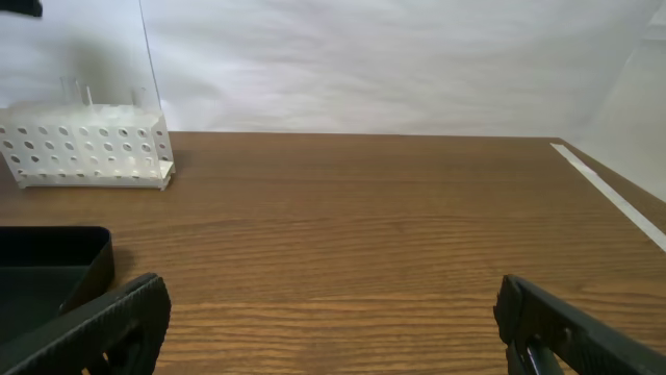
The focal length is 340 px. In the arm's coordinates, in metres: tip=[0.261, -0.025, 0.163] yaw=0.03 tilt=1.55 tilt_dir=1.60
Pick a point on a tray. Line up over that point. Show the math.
Tray: pixel (56, 258)
Spot straight below the gripper: below the image
Error right in the image ≈ -0.254 m
Error up in the image ≈ 0.170 m
Image right, in the arm's axes = (cos(yaw), sin(yaw)) = (cos(0.03), sin(0.03)) = (1.000, 0.030)
Image up, in the arm's axes = (-sin(yaw), cos(yaw)) = (-0.030, 1.000)
Move = error right · image right + error up · image up = -0.254 · (1.000, 0.030) + 0.170 · (-0.030, 1.000) = (-0.259, 0.162) m
New position = tip + move = (0.261, -0.025) + (-0.259, 0.162) = (0.002, 0.137) m
Length of the move = √((-0.259)² + 0.162²) = 0.305 m
Lined up to begin with (within 0.02 m)? 0.305 ≥ 0.02, so no
